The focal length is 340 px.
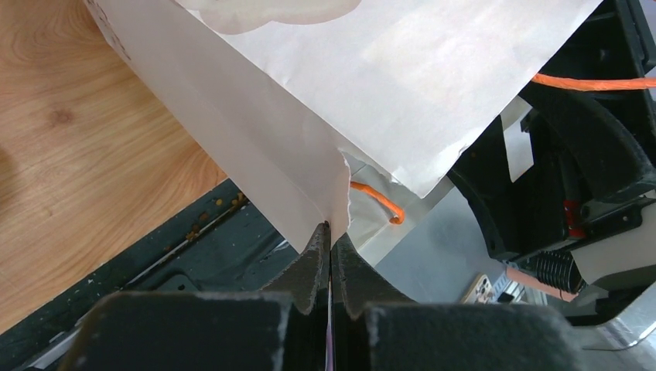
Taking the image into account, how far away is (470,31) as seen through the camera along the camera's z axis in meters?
0.135

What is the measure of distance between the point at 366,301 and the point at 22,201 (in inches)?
12.03

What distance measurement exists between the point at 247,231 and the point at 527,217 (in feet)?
0.874

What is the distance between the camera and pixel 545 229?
178 mm

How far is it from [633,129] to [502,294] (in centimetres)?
65.8

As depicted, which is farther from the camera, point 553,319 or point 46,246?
point 46,246

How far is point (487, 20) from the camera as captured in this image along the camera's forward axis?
0.138m

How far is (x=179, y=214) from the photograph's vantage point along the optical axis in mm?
330

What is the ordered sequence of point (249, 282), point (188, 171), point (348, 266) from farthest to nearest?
point (249, 282) → point (188, 171) → point (348, 266)

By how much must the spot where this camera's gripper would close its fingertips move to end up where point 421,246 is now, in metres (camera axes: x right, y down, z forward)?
(0.139, 0.075, 0.380)

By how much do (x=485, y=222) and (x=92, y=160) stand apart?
0.305 metres

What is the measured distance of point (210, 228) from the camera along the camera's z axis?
1.129 feet

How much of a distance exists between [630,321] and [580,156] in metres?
0.063

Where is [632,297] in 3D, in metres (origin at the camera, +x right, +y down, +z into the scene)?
(0.114, 0.041, 0.126)

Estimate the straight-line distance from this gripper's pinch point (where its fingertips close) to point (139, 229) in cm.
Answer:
23.1

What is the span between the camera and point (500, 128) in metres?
0.229

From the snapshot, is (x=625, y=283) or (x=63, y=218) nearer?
(x=625, y=283)

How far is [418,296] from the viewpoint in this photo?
0.545 m

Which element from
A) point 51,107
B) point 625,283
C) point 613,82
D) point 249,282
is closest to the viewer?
point 613,82

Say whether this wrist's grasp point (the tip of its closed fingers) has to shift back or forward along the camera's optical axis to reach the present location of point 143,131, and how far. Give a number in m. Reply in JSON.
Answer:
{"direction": "forward", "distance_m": 0.140}

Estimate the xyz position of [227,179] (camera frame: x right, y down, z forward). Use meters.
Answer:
(-0.113, -0.010, 0.354)

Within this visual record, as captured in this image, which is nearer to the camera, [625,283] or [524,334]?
[524,334]

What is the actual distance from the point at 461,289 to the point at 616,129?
0.554 m

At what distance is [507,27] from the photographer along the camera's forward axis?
139 millimetres

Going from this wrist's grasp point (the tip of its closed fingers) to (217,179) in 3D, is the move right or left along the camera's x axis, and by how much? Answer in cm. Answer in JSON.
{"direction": "left", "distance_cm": 11.5}

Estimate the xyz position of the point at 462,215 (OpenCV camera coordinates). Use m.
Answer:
(0.224, 0.046, 0.581)

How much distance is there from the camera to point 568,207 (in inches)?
6.63
